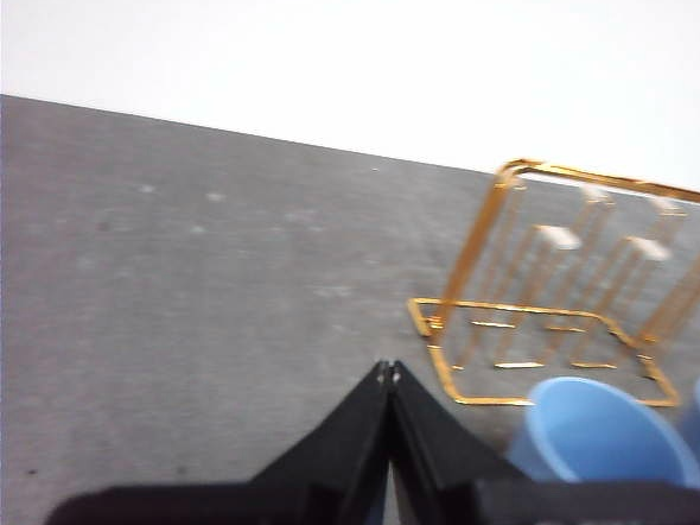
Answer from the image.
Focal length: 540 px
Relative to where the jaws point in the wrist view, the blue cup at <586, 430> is 11.9 centimeters down.
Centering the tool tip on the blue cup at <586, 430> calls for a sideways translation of 11.1 centimeters to the right.
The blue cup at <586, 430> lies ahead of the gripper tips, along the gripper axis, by 13.8 centimeters.
